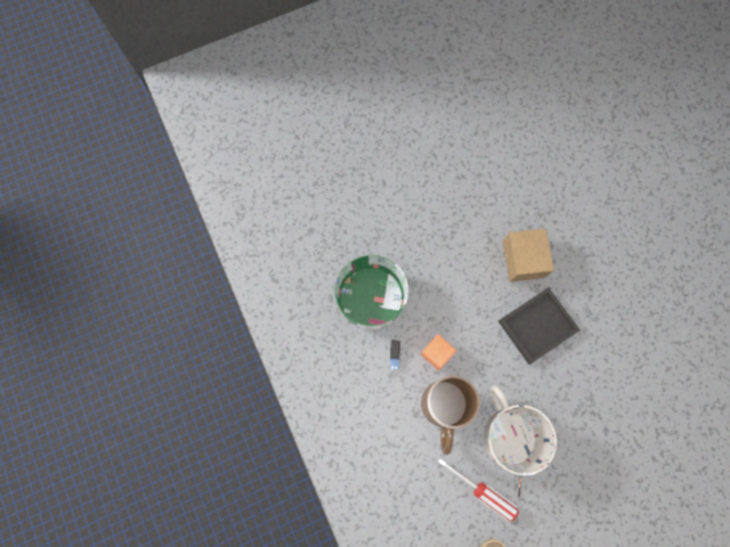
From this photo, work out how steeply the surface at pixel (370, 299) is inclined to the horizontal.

about 0 degrees

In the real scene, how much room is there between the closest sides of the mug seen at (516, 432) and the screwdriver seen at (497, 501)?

about 1.3 inches

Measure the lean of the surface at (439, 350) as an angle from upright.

about 90 degrees

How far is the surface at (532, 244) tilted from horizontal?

about 0 degrees

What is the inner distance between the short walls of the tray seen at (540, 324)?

about 3.2 inches

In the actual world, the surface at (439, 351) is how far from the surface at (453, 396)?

about 2.9 inches

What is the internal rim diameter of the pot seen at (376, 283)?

about 4.1 inches

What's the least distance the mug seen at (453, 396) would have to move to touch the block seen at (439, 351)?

about 0.6 inches

